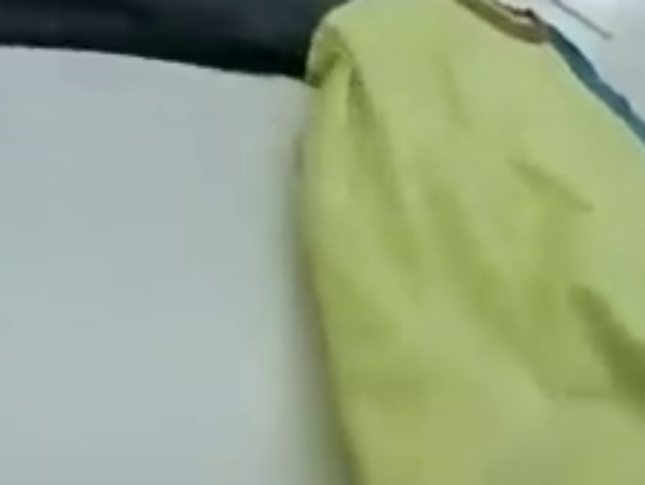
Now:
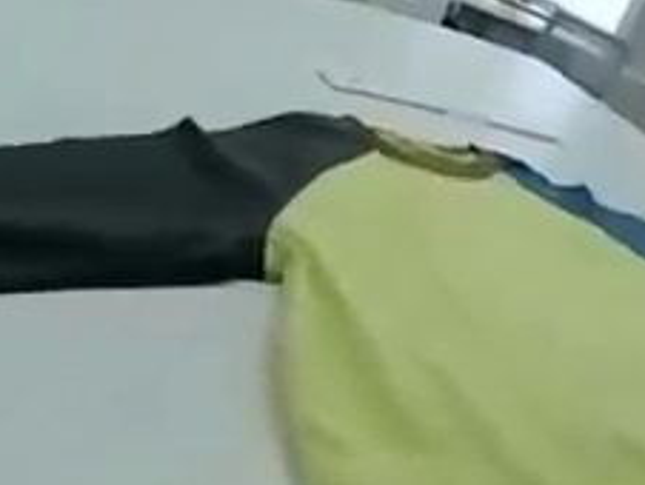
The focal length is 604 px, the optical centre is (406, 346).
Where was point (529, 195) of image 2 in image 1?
[572, 75]
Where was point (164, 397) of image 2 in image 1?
[179, 173]
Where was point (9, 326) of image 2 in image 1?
[35, 75]
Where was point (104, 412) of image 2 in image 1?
[116, 176]
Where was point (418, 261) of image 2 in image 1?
[452, 102]
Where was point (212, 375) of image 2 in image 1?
[231, 160]
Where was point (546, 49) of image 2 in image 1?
out of view
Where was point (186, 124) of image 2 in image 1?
out of view
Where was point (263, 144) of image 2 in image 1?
out of view
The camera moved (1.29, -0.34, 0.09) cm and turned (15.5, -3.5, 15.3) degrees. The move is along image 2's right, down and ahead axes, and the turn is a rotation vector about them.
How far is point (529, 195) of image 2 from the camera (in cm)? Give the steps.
Match in image 1: (572, 75)
Lens distortion: too large to triangulate
Depth by eye ≈ 45.5 cm
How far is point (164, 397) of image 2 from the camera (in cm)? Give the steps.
Match in image 1: (179, 173)
Lens distortion: too large to triangulate
Depth by eye ≈ 18.8 cm
